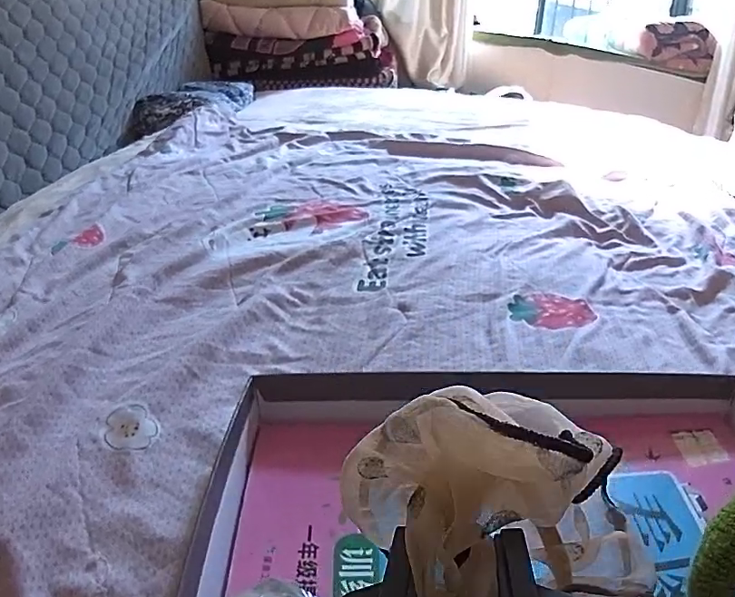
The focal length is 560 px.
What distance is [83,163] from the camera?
0.98m

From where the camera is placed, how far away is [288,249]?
1.668ft

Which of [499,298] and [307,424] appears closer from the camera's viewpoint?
[307,424]

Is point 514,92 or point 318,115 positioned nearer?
point 318,115

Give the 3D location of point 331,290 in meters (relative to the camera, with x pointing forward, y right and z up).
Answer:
(0.450, -0.029, 0.006)

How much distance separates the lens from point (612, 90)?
2584mm

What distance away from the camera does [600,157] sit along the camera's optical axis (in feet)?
2.90

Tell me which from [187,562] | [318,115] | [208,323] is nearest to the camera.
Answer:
[187,562]

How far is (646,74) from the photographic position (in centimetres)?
252.1

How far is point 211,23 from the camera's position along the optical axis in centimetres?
165.2

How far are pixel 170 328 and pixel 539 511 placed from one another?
341mm

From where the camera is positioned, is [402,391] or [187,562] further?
[402,391]

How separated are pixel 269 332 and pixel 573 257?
304 mm

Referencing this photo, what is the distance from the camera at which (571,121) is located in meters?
1.25

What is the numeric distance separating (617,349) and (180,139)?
72.9cm

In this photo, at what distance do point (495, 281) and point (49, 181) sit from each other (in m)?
0.82

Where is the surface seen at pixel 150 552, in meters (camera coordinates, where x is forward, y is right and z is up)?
(0.227, -0.105, -0.111)

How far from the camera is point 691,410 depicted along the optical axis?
0.990ft

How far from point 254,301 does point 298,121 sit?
31.80 inches

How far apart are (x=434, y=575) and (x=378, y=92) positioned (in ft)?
5.25

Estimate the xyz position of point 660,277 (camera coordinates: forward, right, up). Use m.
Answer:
(0.497, 0.283, 0.029)

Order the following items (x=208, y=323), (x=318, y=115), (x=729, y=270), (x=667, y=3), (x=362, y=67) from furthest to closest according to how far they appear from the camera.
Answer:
(x=667, y=3)
(x=362, y=67)
(x=318, y=115)
(x=729, y=270)
(x=208, y=323)

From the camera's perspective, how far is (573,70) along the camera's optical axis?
257.0 cm
